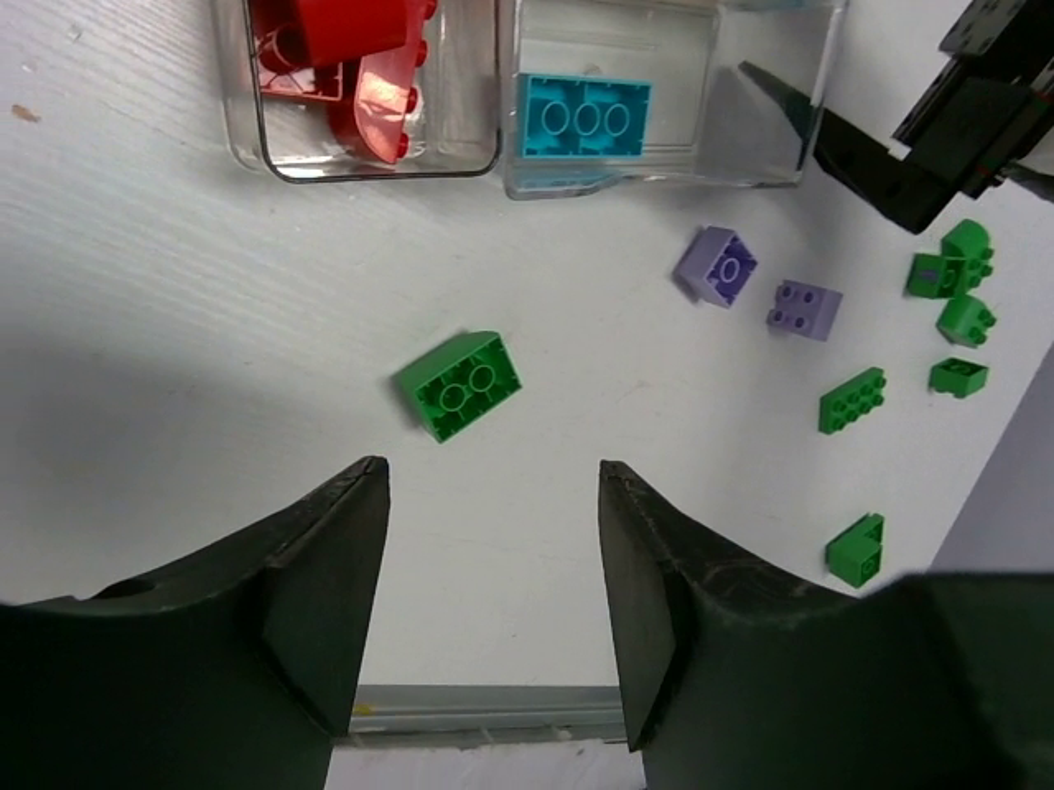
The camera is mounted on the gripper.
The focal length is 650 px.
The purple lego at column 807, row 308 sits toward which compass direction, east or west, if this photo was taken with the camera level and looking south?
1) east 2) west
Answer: 2)
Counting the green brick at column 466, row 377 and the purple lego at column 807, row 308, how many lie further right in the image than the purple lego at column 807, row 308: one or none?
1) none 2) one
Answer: 1)
